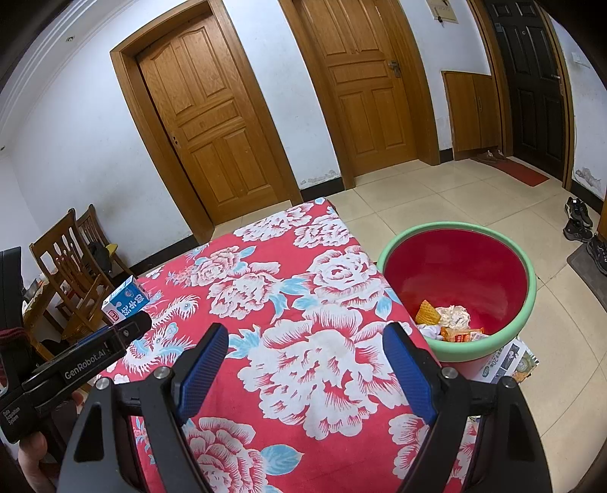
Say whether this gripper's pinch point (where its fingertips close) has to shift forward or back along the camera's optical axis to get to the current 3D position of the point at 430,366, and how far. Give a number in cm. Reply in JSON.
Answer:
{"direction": "back", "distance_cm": 5.5}

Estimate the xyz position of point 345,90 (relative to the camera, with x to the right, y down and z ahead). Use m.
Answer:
(0.338, -1.422, 1.505)

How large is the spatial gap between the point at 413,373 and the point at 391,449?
120 millimetres

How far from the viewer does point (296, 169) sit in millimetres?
1686

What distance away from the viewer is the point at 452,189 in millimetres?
1379

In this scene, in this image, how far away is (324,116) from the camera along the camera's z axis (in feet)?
4.783

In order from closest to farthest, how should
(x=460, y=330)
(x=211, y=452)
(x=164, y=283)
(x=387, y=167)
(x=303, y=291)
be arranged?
1. (x=211, y=452)
2. (x=303, y=291)
3. (x=460, y=330)
4. (x=164, y=283)
5. (x=387, y=167)

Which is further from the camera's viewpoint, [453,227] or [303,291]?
[453,227]

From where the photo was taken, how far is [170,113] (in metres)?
1.431

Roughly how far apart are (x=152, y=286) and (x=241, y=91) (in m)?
1.661

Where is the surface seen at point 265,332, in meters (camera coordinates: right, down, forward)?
(-0.047, 0.083, 0.272)

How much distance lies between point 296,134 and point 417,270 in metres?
1.495

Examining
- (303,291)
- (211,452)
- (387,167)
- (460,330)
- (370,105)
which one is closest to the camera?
(211,452)

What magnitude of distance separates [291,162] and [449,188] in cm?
119.8

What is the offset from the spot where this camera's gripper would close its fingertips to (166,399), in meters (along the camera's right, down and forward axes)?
(-0.049, 0.011, -0.069)

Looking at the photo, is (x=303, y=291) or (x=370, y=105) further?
(x=370, y=105)

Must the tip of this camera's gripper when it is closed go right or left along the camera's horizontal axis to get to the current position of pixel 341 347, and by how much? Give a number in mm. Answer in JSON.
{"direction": "right", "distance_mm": 36}

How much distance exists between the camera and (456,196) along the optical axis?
1.305 meters

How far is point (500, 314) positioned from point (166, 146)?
7.270 ft

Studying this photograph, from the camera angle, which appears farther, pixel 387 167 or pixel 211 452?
pixel 387 167

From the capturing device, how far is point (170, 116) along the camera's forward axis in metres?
1.451

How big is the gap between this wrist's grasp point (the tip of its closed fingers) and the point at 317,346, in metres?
0.117

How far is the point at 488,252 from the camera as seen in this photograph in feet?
1.012

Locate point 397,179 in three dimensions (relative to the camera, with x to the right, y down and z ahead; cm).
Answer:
(76.0, -68.4, 171.2)

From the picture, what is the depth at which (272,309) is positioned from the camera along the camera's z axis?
0.299m

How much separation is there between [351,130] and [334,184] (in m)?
0.525

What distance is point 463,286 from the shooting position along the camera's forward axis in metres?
0.400
